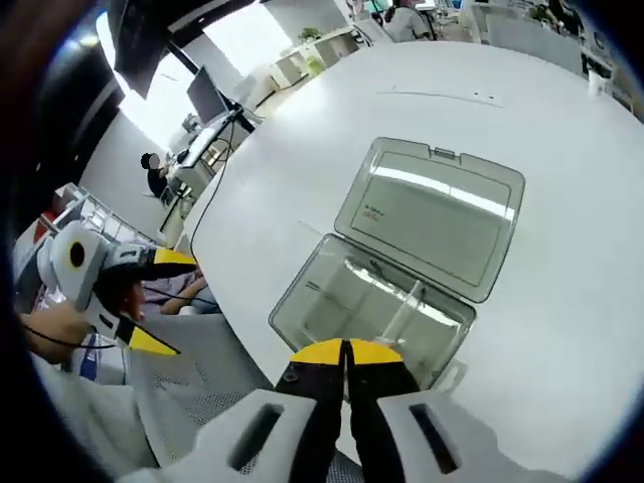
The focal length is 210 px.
1. At what distance from the camera does the surface at column 489, row 126 appear, in metres?
0.241 m, roughly.
2. How far is the surface at column 426, row 223 from the surface at column 472, row 400, in metres?
About 0.176 m apart.
3. From the camera's point of view, is the surface at column 319, row 70 more than 2 m away? Reply YES or NO.
YES
4. Which is nearer to us in this shot, the surface at column 472, row 400 or the surface at column 415, row 75?
Closer: the surface at column 472, row 400
5. is the surface at column 431, row 229 nearer to camera compared to the surface at column 160, row 235
Reply YES or NO.
YES
6. At what distance from the camera does the surface at column 426, row 223 appear, in metres?
That's 0.180 m.
7. I'd like to know the distance between the surface at column 489, row 126 and the surface at column 431, row 229. Use metres.
About 0.256 m apart.
